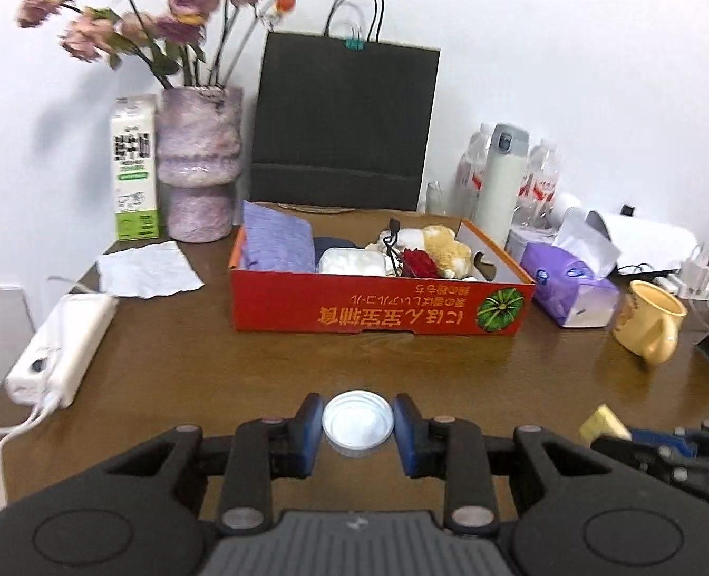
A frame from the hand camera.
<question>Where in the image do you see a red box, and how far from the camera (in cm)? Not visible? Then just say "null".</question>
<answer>(378, 311), 39.3 centimetres</answer>
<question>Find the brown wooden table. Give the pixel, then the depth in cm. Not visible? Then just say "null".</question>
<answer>(178, 364), 32.9 centimetres</answer>
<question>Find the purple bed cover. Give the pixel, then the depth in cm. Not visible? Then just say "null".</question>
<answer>null</answer>
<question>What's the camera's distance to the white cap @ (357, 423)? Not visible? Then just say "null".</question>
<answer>The white cap @ (357, 423) sits about 12.4 centimetres away.</answer>
